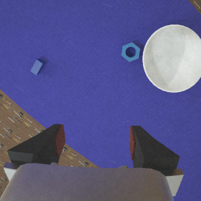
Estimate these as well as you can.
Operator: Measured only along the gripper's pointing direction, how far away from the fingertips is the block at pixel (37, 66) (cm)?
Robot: 27.7 centimetres
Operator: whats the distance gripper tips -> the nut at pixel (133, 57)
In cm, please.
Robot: 28.1 centimetres
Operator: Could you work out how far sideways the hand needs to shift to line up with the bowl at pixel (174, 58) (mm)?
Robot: right by 165 millimetres
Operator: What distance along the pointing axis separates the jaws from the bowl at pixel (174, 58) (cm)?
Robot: 28.9 centimetres
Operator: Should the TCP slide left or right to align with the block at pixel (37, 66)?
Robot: left
